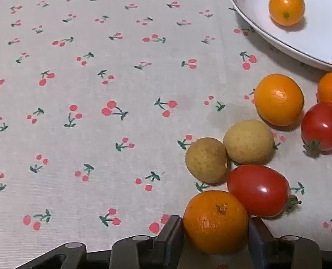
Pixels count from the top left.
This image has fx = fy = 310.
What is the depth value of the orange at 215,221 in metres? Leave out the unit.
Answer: 0.145
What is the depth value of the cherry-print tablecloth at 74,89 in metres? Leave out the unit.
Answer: 0.228
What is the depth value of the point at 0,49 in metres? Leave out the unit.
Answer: 0.259
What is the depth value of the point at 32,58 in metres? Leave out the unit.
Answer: 0.248
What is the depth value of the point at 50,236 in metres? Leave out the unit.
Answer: 0.172
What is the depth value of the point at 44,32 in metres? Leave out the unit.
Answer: 0.267
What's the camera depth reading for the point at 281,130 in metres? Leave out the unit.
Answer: 0.204
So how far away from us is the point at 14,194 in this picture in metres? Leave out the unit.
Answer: 0.186
